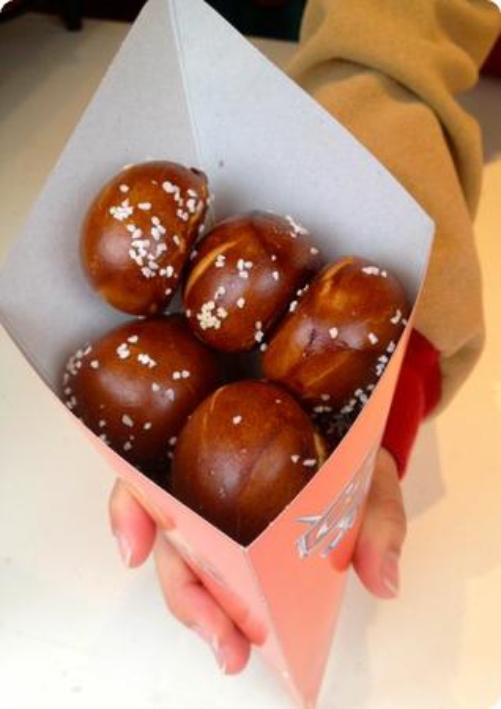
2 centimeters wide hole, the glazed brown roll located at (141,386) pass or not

No

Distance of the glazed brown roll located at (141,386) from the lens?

Roughly 40.0 centimeters.

